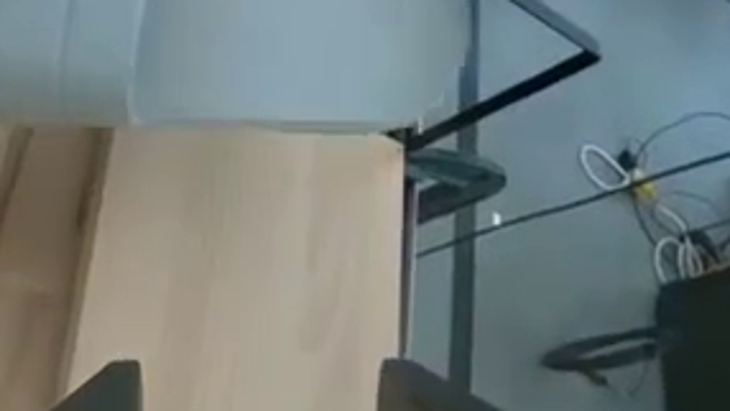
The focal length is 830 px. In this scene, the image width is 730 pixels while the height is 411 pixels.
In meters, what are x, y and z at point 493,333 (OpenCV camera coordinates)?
(0.276, 0.287, 1.933)

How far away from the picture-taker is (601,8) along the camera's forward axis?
2.735 metres

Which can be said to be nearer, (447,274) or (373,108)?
(373,108)

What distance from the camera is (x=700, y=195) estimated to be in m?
2.769

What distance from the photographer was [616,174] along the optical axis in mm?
2488

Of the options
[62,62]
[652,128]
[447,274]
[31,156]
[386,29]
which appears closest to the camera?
[62,62]

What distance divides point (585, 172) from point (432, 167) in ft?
6.181

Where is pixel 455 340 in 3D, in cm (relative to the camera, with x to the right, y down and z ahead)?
(18.4, 29.1, 183.4)

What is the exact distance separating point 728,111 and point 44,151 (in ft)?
9.910

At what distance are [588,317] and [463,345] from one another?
1.571 ft

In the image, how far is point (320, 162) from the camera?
50.4cm

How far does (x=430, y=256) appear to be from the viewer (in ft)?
6.120

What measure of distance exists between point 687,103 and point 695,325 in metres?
0.897

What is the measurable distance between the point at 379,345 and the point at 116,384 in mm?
404

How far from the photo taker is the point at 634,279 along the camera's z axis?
238.4 centimetres

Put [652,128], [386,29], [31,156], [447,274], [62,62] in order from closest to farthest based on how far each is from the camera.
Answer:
[62,62]
[386,29]
[31,156]
[447,274]
[652,128]

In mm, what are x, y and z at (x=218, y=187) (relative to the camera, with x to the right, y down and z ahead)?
(-81, -10, 446)

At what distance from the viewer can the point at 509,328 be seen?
1974mm

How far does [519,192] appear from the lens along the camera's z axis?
7.079 ft

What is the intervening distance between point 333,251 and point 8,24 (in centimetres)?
26.1

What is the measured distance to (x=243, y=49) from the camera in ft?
1.004
